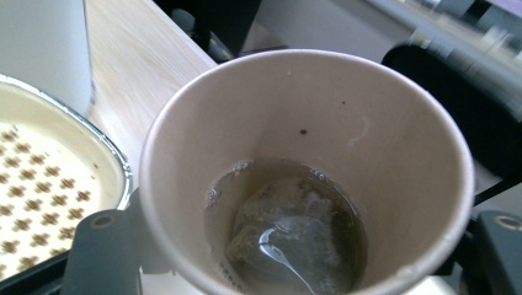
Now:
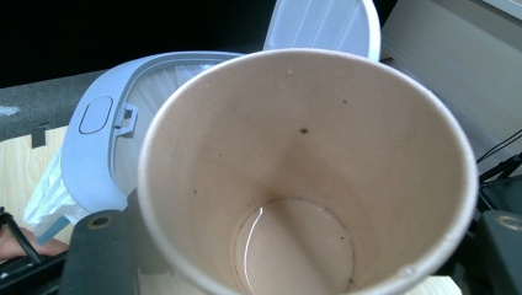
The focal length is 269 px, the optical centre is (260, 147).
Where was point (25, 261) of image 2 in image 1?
out of view
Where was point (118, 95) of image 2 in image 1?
out of view
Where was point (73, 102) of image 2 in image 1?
out of view
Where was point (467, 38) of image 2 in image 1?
[332, 16]
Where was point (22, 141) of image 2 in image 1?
out of view
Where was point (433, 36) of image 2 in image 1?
[308, 16]
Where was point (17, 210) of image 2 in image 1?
out of view
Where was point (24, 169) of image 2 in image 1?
out of view
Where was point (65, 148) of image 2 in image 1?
out of view
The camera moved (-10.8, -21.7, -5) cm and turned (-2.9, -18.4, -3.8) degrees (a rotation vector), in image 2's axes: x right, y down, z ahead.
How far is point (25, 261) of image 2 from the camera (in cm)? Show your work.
Same point in image 1: out of view, so can't triangulate
Depth by eye ≈ 26.6 cm
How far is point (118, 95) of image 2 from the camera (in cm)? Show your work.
Same point in image 1: out of view, so can't triangulate
Depth by eye ≈ 22.7 cm
